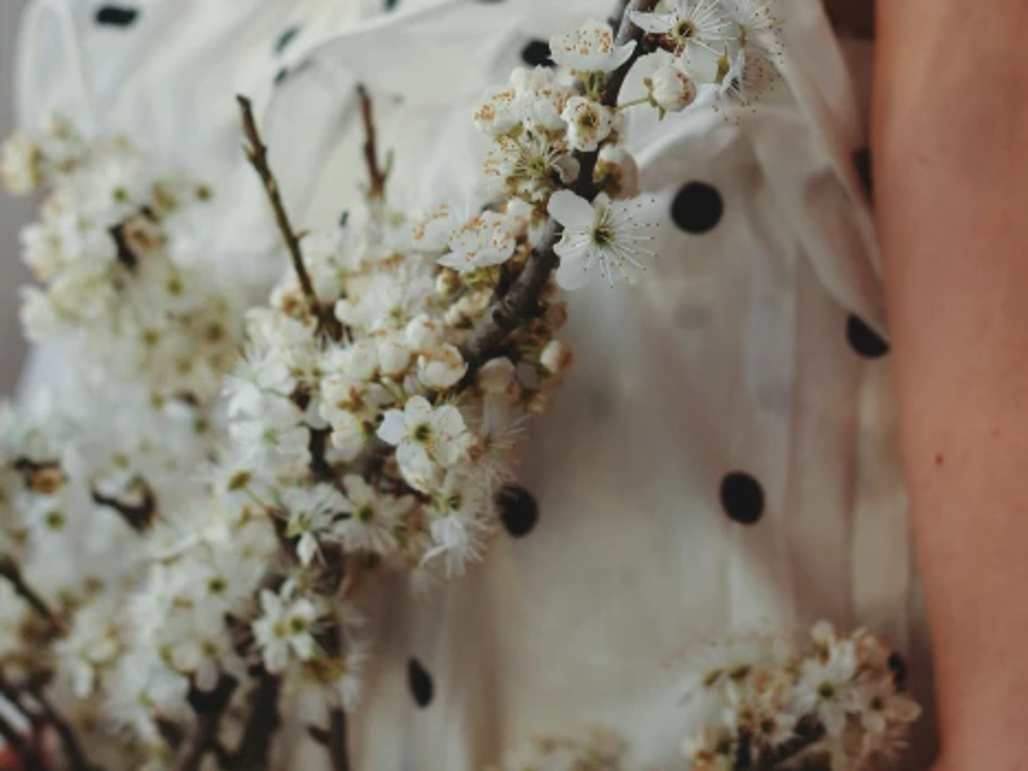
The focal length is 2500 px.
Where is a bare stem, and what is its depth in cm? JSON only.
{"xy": [284, 220], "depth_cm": 81.1}
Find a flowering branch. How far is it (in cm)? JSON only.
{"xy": [629, 29], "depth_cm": 73.4}
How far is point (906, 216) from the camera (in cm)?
88.1
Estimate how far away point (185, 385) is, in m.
0.964
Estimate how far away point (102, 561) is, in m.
1.020
